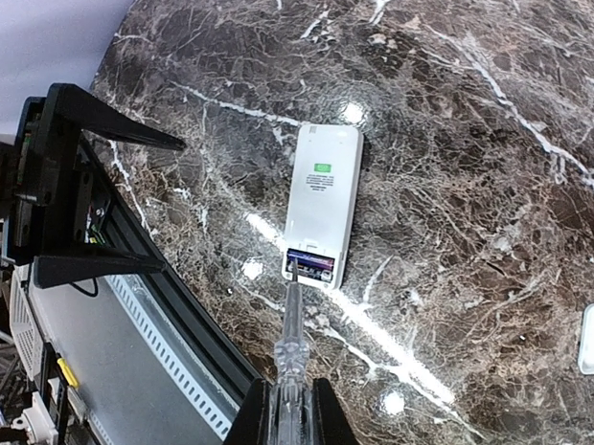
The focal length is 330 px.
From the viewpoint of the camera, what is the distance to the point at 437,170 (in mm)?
238

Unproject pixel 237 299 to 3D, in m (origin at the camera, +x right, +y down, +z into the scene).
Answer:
(-0.062, 0.079, 0.329)

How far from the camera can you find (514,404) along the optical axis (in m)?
0.20

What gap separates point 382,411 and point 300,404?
8.97 inches

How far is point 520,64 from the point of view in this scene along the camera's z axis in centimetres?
20.0

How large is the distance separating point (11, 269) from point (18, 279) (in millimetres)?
201

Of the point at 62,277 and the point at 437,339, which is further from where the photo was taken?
the point at 437,339

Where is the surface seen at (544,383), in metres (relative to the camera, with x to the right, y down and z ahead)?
(0.198, 0.127, 0.188)

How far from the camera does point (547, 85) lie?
0.19 metres

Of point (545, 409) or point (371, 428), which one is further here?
point (371, 428)

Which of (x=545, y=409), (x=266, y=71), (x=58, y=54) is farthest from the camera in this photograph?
(x=58, y=54)

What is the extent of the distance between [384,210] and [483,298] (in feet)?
0.35

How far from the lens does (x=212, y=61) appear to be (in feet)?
1.15

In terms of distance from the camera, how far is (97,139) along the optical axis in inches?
19.09

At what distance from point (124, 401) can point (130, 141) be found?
1.595 ft

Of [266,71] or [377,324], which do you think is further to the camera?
[266,71]

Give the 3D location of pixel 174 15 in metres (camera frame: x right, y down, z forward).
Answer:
(-0.178, -0.305, 0.394)

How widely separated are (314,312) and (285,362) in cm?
19.2

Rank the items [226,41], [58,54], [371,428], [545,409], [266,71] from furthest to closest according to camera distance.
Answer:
[58,54]
[226,41]
[266,71]
[371,428]
[545,409]

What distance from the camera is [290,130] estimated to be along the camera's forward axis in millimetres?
300

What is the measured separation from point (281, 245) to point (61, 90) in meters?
0.22

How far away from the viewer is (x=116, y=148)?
447 mm

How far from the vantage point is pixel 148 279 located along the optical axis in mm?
403
